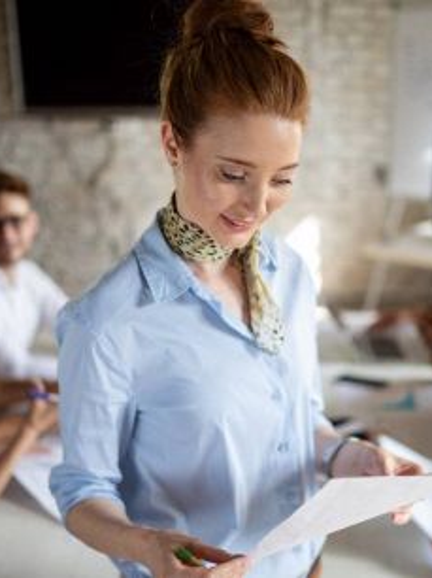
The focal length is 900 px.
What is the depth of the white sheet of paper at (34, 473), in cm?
184.9
